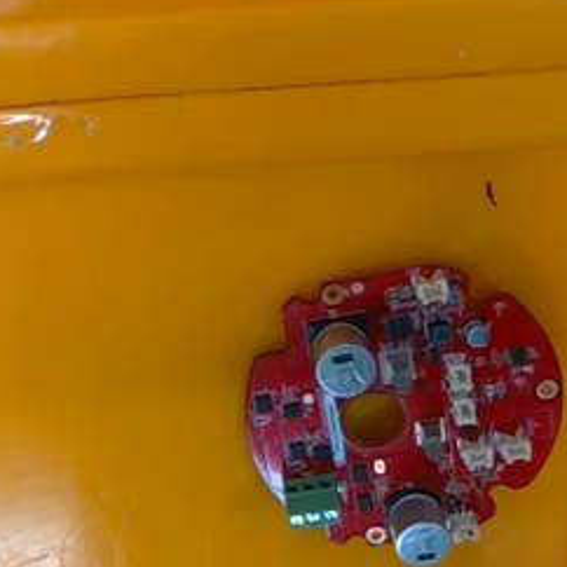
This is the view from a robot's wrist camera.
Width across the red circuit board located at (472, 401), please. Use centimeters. 9.1 cm
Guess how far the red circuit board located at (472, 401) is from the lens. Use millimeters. 260 mm
